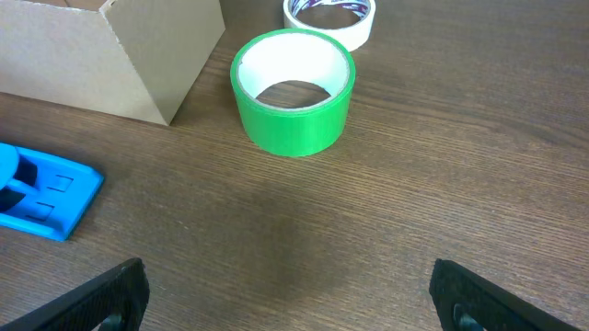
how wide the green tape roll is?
Around 8.4 cm

